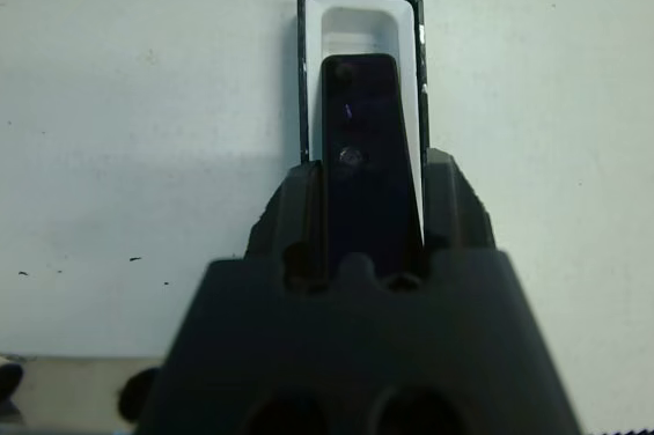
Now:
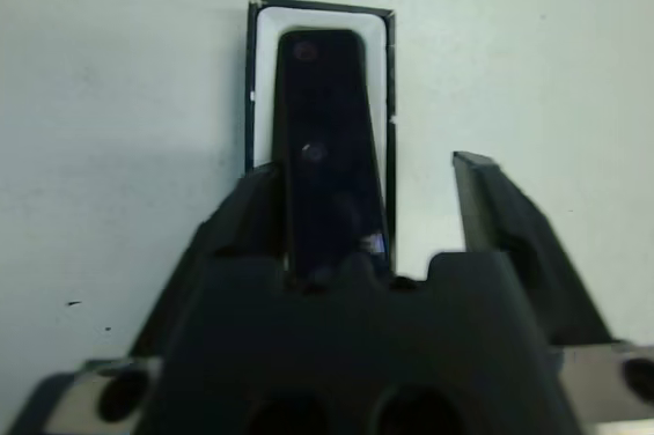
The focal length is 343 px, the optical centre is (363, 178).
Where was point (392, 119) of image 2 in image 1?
[424, 89]
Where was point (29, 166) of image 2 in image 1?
[100, 135]
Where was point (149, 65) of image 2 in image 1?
[207, 48]
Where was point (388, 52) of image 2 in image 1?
[417, 31]
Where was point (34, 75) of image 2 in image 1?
[106, 56]
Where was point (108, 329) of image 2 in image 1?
[167, 283]
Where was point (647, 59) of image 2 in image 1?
[653, 43]
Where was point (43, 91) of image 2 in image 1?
[114, 70]
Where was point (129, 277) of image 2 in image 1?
[187, 236]
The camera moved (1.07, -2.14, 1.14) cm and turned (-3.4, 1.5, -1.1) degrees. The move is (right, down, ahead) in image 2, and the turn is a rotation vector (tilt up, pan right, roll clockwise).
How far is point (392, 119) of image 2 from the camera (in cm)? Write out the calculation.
Match in image 1: (424, 89)
Lens distortion: small
With the camera's turn undone = (424, 89) rotated by (3.4, -1.5, 1.1) degrees = (418, 68)
Shift in y = 68 - 119 = -51 px
Pixels from centre = 68 - 178 = -110 px
Depth = (focal length * move down - pixels from centre * move ahead) / shift = (343 * (-2.14) - (-110) * 1.14) / (-51) = (-734.02 - (-125.4)) / (-51) = -608.62 / (-51) = 11.9 cm
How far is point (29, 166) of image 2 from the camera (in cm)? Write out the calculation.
Match in image 1: (100, 135)
Lens distortion: too large to triangulate
Estimated depth ~ 11.3 cm
